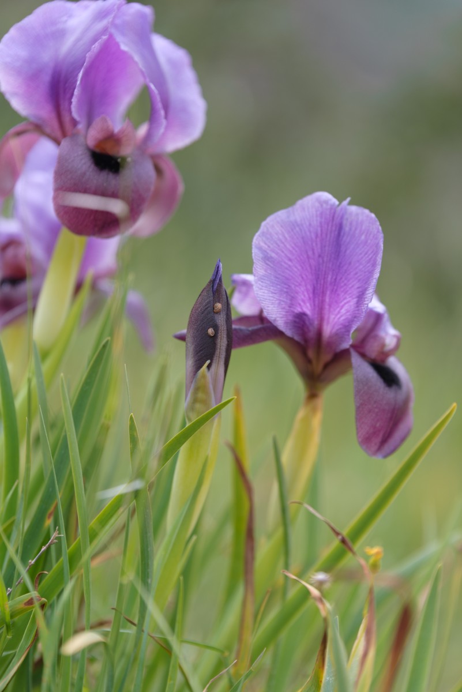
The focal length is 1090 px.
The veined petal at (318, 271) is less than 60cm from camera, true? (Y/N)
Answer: Y
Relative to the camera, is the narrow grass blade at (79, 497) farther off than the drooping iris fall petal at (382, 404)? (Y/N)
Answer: N
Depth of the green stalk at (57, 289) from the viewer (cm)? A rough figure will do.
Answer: 40cm
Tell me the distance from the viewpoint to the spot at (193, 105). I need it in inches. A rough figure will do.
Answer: 16in
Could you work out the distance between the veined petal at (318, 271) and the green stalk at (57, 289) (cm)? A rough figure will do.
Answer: 10cm
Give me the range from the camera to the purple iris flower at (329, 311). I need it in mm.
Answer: 354mm
